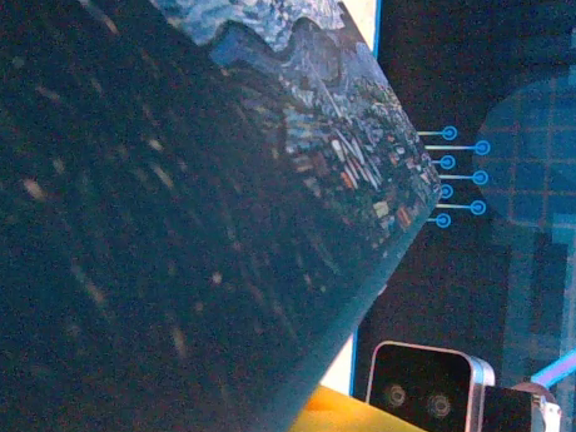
From the lens, the point at (505, 8) is about 617 mm away.
From the lens, the point at (465, 239) is about 622 mm away.
From the lens, the point at (431, 331) is about 631 mm away.
From the lens, the point at (501, 357) is about 601 mm away.
From the lens, the point at (455, 185) is about 629 mm away.
From the lens, the point at (416, 304) is about 639 mm away.
